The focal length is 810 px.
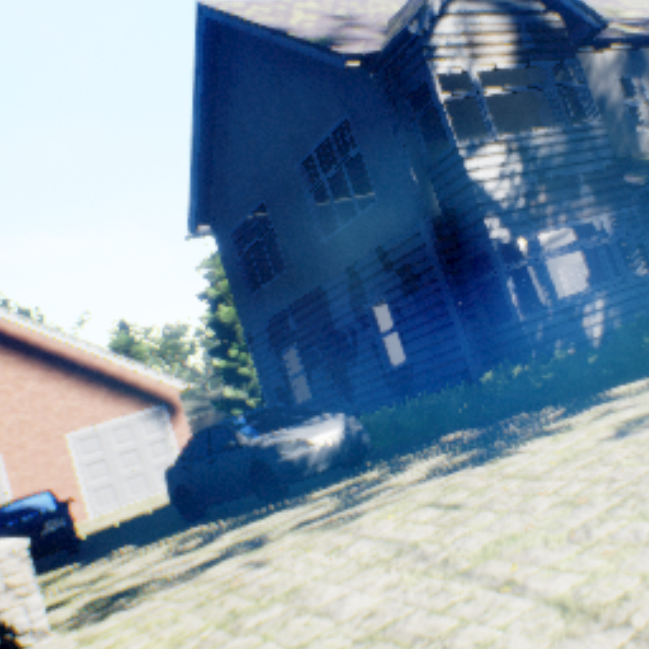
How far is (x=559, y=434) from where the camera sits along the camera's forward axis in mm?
9344

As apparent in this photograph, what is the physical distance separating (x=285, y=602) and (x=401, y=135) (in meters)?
11.1

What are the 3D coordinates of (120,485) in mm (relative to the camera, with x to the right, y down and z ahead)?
(-6862, 5492, 30542)

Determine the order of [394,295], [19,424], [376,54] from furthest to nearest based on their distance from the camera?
1. [19,424]
2. [394,295]
3. [376,54]

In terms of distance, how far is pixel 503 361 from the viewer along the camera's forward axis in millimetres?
15255

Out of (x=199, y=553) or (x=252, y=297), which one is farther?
(x=252, y=297)

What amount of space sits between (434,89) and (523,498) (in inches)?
388

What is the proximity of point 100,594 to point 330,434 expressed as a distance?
185 inches

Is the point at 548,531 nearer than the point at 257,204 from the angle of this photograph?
Yes

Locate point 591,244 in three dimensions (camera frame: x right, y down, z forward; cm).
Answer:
(548, -165, 1578)

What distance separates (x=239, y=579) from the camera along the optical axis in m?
7.68

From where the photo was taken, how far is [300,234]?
20021 millimetres

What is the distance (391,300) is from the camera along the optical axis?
17.2m

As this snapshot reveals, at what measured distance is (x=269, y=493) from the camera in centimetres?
1418

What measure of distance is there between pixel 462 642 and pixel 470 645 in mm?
77

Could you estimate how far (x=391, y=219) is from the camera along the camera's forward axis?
16.4 metres

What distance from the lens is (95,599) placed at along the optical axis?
33.4 feet

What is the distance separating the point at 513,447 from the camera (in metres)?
9.62

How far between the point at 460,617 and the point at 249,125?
692 inches

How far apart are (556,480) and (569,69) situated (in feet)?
40.9

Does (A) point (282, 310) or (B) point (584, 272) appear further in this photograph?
(B) point (584, 272)

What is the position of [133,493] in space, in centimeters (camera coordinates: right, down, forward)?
(-645, 579, 3066)

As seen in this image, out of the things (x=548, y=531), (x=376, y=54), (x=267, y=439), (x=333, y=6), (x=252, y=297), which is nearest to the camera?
(x=548, y=531)
